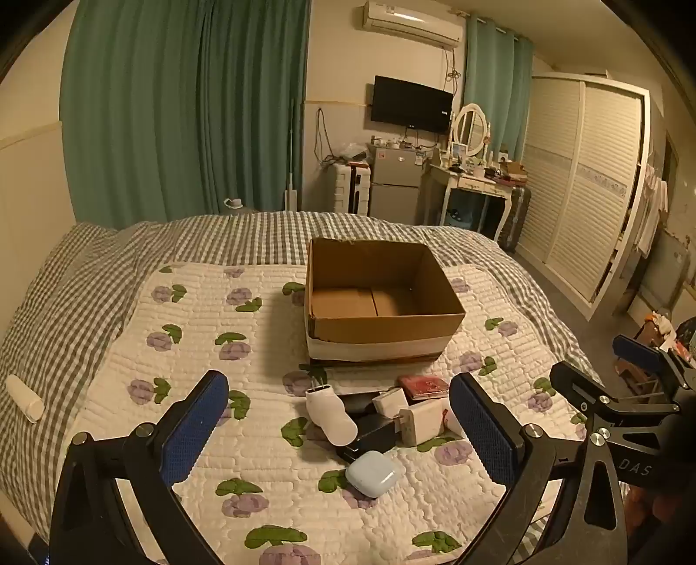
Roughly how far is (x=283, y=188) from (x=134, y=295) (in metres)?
2.100

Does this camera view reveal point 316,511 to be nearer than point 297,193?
Yes

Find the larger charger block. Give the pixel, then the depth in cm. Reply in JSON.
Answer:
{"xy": [421, 423], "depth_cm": 28.6}

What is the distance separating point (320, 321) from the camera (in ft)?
1.049

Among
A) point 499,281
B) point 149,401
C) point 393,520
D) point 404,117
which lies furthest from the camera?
point 404,117

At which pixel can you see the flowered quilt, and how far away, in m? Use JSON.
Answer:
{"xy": [209, 330], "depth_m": 0.416}

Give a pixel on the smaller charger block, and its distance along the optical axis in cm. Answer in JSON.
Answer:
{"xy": [390, 402], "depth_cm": 31.6}

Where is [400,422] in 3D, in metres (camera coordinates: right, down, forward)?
(0.077, 0.152, 0.295)

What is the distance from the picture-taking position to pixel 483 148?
2.011 m

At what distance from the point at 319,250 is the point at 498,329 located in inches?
14.45

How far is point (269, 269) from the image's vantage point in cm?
53.1

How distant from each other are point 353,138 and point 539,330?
2163mm

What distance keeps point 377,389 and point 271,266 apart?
12.66 inches

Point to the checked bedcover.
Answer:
[65, 278]

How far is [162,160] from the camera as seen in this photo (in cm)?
128.3

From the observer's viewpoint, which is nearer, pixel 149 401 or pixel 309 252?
pixel 149 401

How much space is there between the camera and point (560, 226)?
1739 millimetres

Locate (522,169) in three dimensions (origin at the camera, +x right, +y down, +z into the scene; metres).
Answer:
(1.771, -1.225, 1.890)

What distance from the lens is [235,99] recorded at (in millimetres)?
1715

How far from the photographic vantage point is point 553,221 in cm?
181.3

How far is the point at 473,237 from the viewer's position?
761 mm
